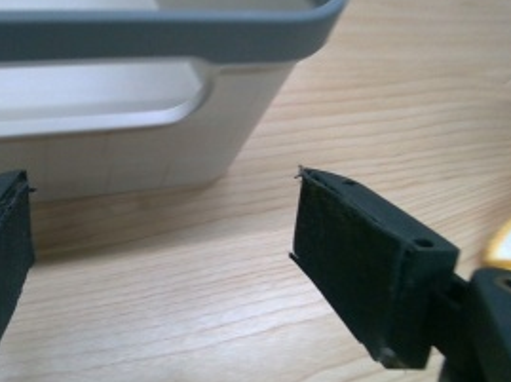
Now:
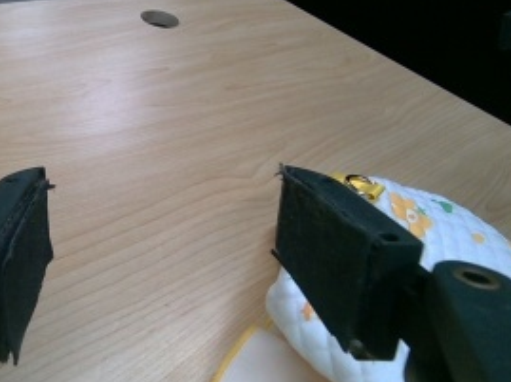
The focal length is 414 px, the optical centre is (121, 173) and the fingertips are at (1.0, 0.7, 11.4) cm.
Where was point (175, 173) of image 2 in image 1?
[416, 63]
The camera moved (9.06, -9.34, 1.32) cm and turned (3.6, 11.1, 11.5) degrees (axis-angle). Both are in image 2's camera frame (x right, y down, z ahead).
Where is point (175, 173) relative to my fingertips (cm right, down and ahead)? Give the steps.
Match in image 1: (416, 63)
Lens distortion: small
With the camera's turn undone = (416, 63) rotated by (-3.6, -11.1, -11.5) degrees = (284, 58)
Disparity in y = 58 - 173 = -115 px
Pixels from centre = 58 - 173 = -115 px
Depth = (focal length * move down - pixels from centre * move ahead) / disparity = (414 * (-9.34) - (-115) * 1.32) / (-115) = (-3866.76 - (-151.8)) / (-115) = -3714.96 / (-115) = 32.3 cm
Right of the camera = (x - centre x) * depth / focal length = (175 - 121) * 32.3 / 414 = 4.2 cm
Down from the camera = (y - centre y) * depth / focal length = (173 - 173) * 32.3 / 414 = 0.0 cm
From the fingertips = (right, down, depth) - fingertips = (4.2, 0.0, 32.3) - (1.0, 0.7, 11.4) = (3.2, -0.7, 20.9) cm
If I closed now, would that point be between the fingertips? no
